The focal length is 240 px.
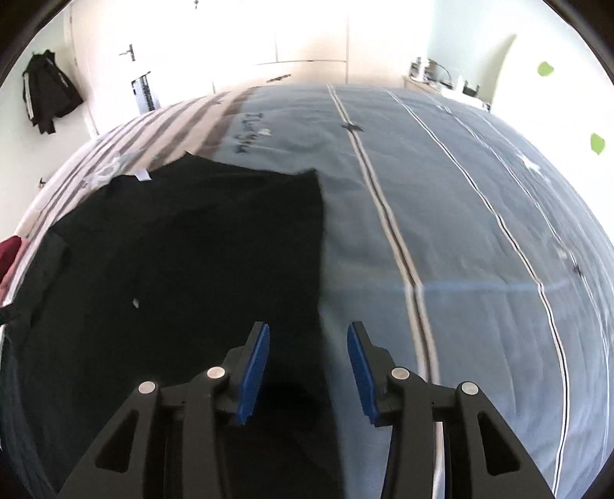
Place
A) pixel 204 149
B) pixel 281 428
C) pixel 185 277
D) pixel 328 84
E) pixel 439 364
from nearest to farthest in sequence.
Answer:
pixel 281 428, pixel 439 364, pixel 185 277, pixel 204 149, pixel 328 84

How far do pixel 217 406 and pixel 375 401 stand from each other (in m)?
0.05

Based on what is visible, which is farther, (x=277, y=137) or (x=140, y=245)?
(x=277, y=137)

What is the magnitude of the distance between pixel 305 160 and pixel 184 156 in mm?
187

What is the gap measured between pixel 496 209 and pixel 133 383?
1.478ft

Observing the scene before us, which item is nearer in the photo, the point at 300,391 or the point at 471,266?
the point at 300,391

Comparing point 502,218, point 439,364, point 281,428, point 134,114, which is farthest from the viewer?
point 134,114

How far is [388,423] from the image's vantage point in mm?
59

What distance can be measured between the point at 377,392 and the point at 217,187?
27.2 cm

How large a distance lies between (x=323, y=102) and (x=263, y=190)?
1.247 feet

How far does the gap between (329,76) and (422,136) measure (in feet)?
3.56

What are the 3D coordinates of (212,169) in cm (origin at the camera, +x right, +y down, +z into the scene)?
(-13.1, -11.4, 30.0)

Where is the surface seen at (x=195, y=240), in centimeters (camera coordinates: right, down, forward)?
(-11.0, -1.0, 21.6)

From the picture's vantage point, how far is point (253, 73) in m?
1.08

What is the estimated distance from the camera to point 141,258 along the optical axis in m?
0.20

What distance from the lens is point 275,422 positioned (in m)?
0.12

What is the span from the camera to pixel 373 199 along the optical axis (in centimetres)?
25.7

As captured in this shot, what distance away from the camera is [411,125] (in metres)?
0.41

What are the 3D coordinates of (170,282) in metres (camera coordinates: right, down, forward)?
(-0.123, 0.028, 0.186)

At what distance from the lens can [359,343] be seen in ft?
0.30

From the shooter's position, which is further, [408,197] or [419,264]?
[408,197]

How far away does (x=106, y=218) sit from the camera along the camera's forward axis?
0.25 meters

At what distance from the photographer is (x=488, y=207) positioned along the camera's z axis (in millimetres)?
251
